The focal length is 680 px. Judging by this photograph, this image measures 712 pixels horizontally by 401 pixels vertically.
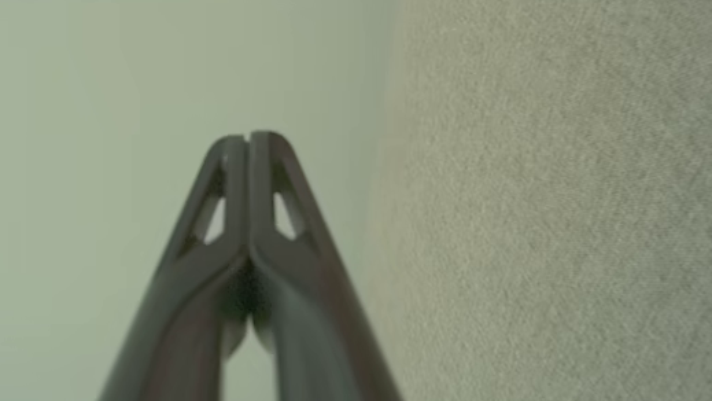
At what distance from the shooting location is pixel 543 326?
27.0 centimetres

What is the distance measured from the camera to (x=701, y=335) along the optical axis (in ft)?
0.65

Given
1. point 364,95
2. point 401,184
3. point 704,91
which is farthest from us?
point 364,95

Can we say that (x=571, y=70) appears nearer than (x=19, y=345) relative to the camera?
Yes

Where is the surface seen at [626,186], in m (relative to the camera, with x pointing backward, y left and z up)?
(-0.214, -0.077, 0.005)

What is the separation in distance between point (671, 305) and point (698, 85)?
61 millimetres

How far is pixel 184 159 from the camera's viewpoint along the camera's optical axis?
75.5 centimetres

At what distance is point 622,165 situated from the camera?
0.21m

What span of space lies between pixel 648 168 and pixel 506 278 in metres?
0.10

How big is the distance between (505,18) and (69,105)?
0.55 m

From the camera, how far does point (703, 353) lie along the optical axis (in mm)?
197

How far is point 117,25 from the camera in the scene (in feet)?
2.09

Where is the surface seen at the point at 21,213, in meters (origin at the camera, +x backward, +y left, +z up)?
(-0.744, 0.389, -0.021)

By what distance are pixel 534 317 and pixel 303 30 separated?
1.593 ft

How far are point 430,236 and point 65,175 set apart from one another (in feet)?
1.67

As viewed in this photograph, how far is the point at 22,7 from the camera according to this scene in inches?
23.68

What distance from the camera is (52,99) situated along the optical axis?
66.7 cm

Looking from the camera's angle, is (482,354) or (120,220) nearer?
(482,354)

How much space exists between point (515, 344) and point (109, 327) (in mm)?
722

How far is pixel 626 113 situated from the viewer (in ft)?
0.69

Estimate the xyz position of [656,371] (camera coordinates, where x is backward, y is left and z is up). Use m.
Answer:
(-0.216, -0.083, -0.047)

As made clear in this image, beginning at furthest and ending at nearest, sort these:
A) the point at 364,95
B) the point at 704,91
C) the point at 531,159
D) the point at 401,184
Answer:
the point at 364,95
the point at 401,184
the point at 531,159
the point at 704,91
